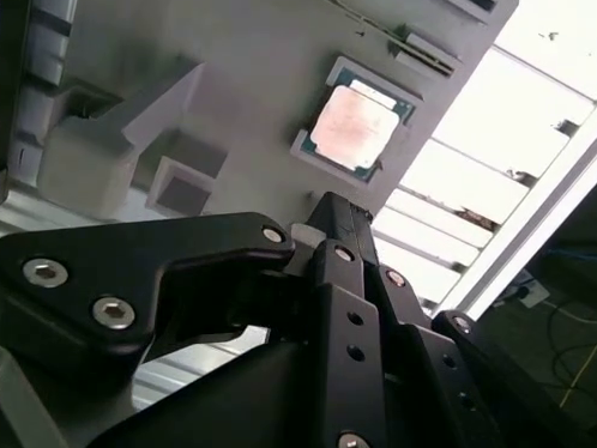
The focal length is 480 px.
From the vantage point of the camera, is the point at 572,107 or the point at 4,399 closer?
the point at 4,399

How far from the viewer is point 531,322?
54.34 inches

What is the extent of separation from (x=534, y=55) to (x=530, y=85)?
0.02 meters

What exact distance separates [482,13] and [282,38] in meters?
0.11

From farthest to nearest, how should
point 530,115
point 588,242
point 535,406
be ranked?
point 588,242, point 530,115, point 535,406

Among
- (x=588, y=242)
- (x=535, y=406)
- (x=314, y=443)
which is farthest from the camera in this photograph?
(x=588, y=242)

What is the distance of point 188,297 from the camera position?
0.327 feet

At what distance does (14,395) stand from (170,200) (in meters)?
0.23

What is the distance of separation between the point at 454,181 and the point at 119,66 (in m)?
0.22

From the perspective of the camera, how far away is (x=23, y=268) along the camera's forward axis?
73 millimetres

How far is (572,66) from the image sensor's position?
28.0 cm

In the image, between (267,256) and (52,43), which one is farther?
(52,43)

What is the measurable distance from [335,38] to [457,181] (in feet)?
0.41

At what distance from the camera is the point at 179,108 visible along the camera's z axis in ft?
0.92

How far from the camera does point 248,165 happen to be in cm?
31.4

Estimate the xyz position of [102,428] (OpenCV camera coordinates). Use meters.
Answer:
(-0.028, 0.029, 0.066)

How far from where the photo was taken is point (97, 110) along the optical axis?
284 mm

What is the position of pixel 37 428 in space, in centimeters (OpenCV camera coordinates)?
(-3.7, 2.9, 6.7)

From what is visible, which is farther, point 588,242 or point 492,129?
point 588,242

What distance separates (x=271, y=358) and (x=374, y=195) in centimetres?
24.6

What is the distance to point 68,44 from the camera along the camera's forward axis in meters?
0.28

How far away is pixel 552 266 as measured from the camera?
124.7cm

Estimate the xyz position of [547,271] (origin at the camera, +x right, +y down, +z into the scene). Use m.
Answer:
(0.671, 0.128, 1.258)
